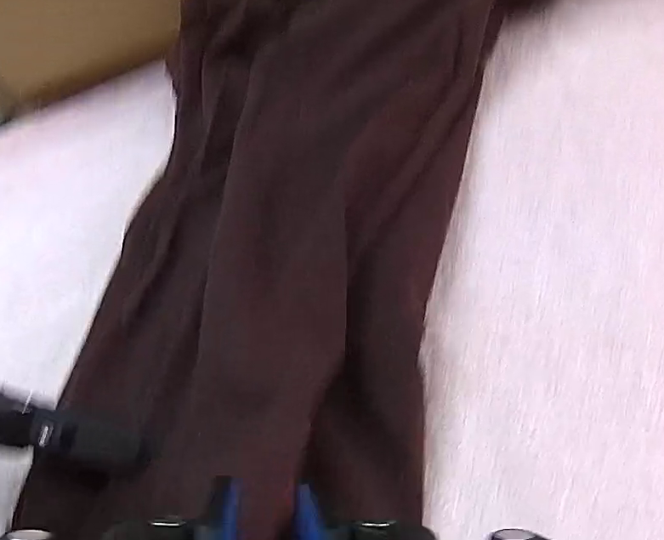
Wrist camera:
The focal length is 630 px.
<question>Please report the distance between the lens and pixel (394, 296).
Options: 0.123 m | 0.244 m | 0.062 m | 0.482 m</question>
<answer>0.244 m</answer>
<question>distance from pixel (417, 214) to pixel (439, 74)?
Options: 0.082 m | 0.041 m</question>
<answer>0.082 m</answer>
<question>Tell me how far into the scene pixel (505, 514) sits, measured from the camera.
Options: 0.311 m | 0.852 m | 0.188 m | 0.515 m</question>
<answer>0.188 m</answer>
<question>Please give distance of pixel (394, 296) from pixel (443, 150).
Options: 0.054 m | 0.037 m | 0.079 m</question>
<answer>0.079 m</answer>
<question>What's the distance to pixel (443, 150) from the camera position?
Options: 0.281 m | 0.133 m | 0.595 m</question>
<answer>0.281 m</answer>
